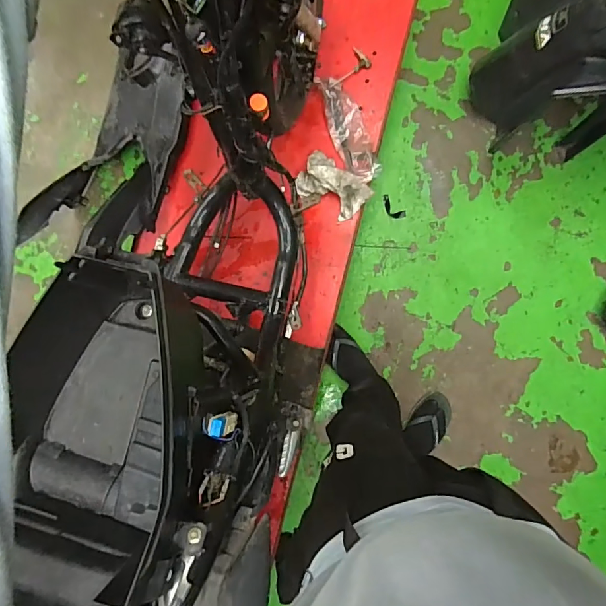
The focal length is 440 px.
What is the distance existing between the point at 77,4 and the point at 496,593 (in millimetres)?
1830

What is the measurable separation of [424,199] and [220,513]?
102.6 centimetres

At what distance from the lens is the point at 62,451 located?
0.656 meters

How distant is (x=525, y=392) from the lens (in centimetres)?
123.2

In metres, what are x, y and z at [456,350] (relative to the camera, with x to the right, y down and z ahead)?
(0.439, 0.137, 1.252)

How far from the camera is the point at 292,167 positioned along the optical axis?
1.191 m

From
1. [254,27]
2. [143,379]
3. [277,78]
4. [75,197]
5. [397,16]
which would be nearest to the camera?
[143,379]

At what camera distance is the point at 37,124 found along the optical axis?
152.0 cm

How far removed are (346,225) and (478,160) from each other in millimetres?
461

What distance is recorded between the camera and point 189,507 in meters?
0.585

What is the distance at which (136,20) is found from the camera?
2.224ft

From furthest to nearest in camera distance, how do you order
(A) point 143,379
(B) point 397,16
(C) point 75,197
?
(C) point 75,197 > (B) point 397,16 > (A) point 143,379

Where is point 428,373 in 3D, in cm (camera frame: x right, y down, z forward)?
(36.5, 20.6, 126.8)

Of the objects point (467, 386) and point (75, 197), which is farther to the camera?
point (75, 197)

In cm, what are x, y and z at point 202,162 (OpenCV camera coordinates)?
(-28.4, -40.0, 124.1)

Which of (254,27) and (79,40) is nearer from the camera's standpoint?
(254,27)

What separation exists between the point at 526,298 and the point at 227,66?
101.9 cm

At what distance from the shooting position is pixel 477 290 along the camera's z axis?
1.260 m

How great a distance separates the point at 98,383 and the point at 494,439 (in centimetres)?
105.3

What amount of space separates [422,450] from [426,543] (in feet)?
3.173

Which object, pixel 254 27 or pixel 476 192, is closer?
pixel 254 27

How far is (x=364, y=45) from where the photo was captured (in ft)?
3.893

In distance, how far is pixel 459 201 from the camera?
1277mm
